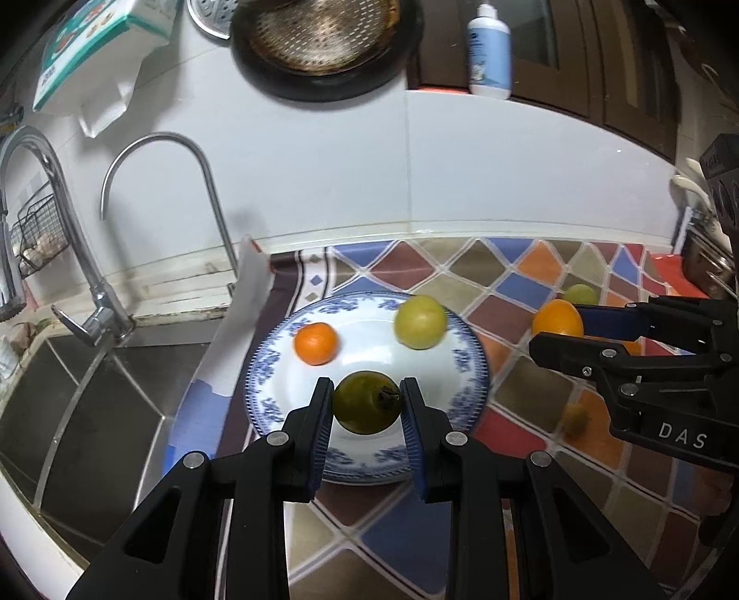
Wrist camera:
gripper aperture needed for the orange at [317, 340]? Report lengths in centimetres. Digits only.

4.1

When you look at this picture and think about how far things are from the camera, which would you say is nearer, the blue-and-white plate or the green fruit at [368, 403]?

green fruit

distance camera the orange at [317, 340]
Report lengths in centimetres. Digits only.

25.0

